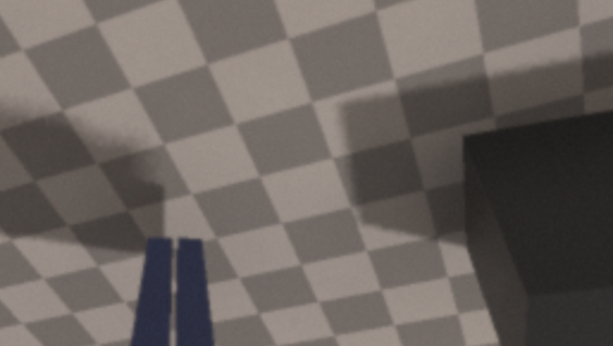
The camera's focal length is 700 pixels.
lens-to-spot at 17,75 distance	123mm.
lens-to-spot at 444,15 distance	124mm.
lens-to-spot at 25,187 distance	143mm.
